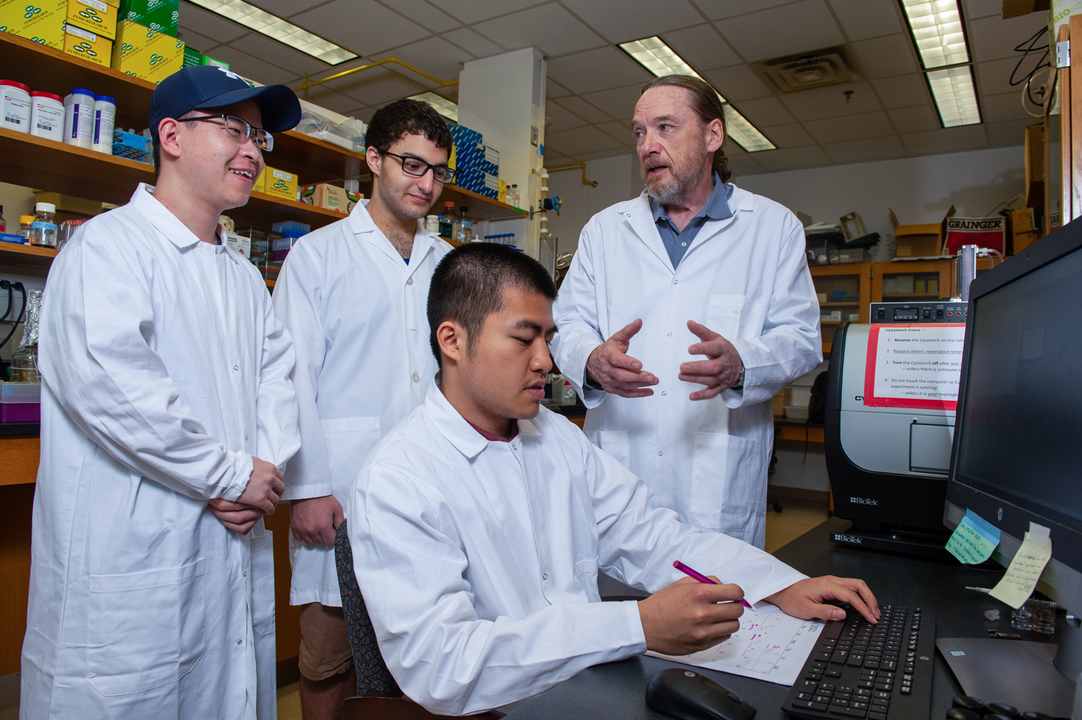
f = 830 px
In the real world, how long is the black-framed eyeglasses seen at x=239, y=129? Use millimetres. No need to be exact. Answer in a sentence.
The actual length of the black-framed eyeglasses seen at x=239, y=129 is close to 163 mm.

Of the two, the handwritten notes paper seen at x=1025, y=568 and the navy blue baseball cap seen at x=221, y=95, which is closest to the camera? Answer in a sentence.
Measured from the camera, the closer of the handwritten notes paper seen at x=1025, y=568 and the navy blue baseball cap seen at x=221, y=95 is the handwritten notes paper.

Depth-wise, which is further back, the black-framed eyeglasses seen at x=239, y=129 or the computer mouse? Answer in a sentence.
In terms of distance to the camera, between the black-framed eyeglasses seen at x=239, y=129 and the computer mouse the larger belongs to the black-framed eyeglasses.

